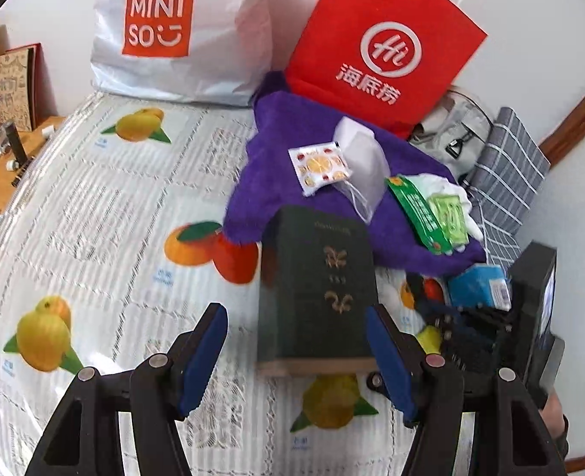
Question: I need to know if the dark book seen at (318,286) is closer than 0.07 m to the camera.
Answer: no

Question: Check if the spot at pixel (316,415) is closer to camera than the spot at pixel (398,267).
Answer: yes

Question: With the spot at pixel (277,182) as zero, what's the depth of the spot at pixel (446,108)?
Answer: approximately 0.12 m

Question: Camera-wise, the spot at pixel (183,370) or the spot at pixel (279,344), which is closer?
Answer: the spot at pixel (183,370)

Question: Estimate the distance that separates the dark book seen at (318,286) and the spot at pixel (316,415).
Answer: approximately 0.11 m

Question: Report the point-to-point distance between the spot at pixel (277,182) and the spot at pixel (279,344).
Answer: approximately 0.15 m

